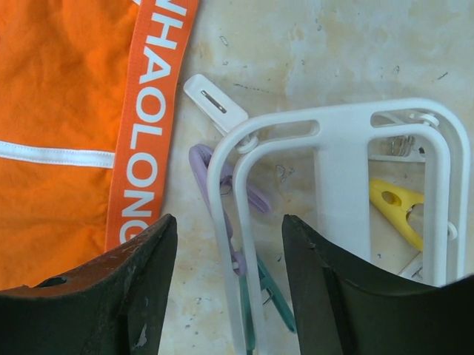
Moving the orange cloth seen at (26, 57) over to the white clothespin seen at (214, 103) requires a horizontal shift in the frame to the right.
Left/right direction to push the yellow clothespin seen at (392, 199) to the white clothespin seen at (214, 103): left.
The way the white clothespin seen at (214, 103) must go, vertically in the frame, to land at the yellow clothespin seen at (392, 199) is down.
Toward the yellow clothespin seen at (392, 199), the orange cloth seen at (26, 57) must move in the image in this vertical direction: down.
